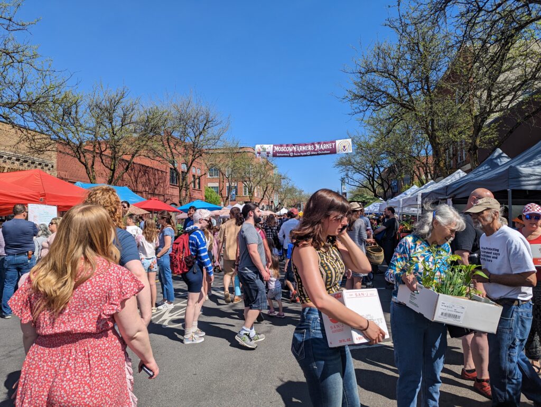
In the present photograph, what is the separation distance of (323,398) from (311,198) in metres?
1.21

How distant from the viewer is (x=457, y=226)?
277 centimetres

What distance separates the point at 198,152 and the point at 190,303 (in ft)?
76.4

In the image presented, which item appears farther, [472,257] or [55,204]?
[55,204]

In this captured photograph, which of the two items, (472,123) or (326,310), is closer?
(326,310)

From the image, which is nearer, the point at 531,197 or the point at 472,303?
the point at 472,303

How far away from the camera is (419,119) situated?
43.3 feet

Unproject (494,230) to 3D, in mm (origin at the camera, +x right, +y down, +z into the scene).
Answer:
(2006, 246, 3039)

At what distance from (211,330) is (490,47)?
8.28m

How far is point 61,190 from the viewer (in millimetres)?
7988

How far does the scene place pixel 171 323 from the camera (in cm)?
586

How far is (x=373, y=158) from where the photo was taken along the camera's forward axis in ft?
99.1

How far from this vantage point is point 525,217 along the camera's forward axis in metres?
3.47

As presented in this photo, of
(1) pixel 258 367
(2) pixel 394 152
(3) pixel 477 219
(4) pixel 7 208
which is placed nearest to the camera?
(3) pixel 477 219

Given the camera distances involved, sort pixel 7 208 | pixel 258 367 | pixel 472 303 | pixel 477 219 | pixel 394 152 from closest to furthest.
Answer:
pixel 472 303
pixel 477 219
pixel 258 367
pixel 7 208
pixel 394 152

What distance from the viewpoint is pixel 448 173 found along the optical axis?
14.6 m

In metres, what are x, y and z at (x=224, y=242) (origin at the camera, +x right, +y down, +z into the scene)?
(-0.96, 0.82, 7.15)

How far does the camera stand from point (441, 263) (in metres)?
2.72

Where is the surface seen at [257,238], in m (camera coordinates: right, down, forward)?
(-0.19, 0.51, 4.93)

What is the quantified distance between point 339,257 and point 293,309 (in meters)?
4.92

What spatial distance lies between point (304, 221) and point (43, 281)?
144 cm

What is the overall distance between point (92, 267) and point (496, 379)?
3192 millimetres

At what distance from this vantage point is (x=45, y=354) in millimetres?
1646
